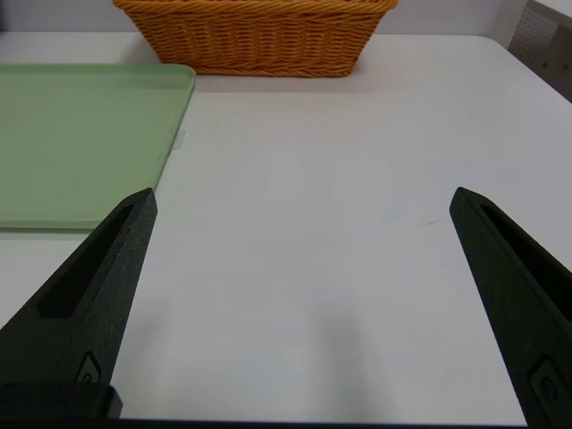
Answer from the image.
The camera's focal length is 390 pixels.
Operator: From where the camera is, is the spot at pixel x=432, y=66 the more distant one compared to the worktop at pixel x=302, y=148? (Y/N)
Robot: Y
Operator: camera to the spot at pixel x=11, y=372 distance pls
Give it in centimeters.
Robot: 5.9 centimeters
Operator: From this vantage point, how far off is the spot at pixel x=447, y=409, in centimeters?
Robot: 18.1 centimeters
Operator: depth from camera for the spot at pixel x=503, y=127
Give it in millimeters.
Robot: 382 millimeters
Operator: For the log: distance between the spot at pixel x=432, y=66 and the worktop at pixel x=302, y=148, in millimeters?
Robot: 259 millimeters
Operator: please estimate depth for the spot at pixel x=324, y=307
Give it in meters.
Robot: 0.220 meters
